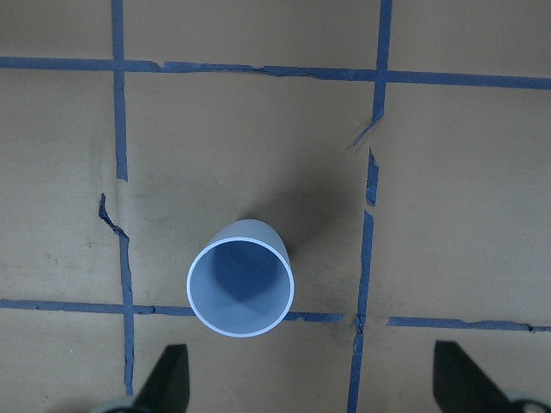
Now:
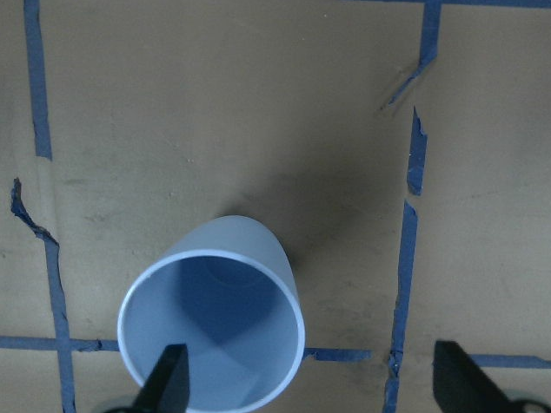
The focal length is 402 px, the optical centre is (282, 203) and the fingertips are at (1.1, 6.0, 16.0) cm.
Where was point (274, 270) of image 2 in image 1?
[278, 251]
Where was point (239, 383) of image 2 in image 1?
[253, 321]
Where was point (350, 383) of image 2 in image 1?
[329, 338]
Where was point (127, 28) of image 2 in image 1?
[181, 96]
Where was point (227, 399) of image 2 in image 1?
[246, 329]
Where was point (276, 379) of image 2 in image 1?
[276, 316]
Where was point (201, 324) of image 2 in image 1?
[228, 289]
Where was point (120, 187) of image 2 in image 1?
[172, 200]
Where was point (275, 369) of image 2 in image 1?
[276, 311]
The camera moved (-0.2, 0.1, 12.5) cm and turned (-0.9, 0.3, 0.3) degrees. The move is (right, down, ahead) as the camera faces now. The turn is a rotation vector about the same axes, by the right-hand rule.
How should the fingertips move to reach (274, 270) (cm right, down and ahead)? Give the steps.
In image 1: (278, 251)
Lens distortion: small, but the parallax is too slight for a reliable depth
Depth ≈ 16.6 cm
Right of the camera = (x − centre x) × depth / focal length = (274 − 282) × 16.6 / 402 = -0.3 cm
Down from the camera = (y − centre y) × depth / focal length = (270 − 203) × 16.6 / 402 = 2.8 cm
From the fingertips = (right, down, depth) − fingertips = (-0.3, 2.8, 16.6) − (1.1, 6.0, 16.0) = (-1.4, -3.2, 0.6) cm
Would closing now pinch that exact spot? no
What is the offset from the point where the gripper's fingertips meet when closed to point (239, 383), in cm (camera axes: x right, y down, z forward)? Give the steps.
In image 1: (253, 321)
Lens distortion: small
Without the rotation = (253, 321) rotated by (0.9, -0.3, -0.3) degrees = (252, 314)
Shift in y = 314 − 383 = -69 px
Pixels from centre = 314 − 203 = 111 px
Depth = (focal length × move down − pixels from centre × move ahead) / shift = (402 × 0.1 − 111 × 12.5) / (-69) = (40.2 − 1387.5) / (-69) = -1347.3 / (-69) = 19.5 cm
Right of the camera = (x − centre x) × depth / focal length = (239 − 282) × 19.5 / 402 = -2.1 cm
Down from the camera = (y − centre y) × depth / focal length = (383 − 203) × 19.5 / 402 = 8.7 cm
From the fingertips = (right, down, depth) − fingertips = (-2.1, 8.7, 19.5) − (1.1, 6.0, 16.0) = (-3.2, 2.7, 3.5) cm
Would closing now pinch that exact spot? no
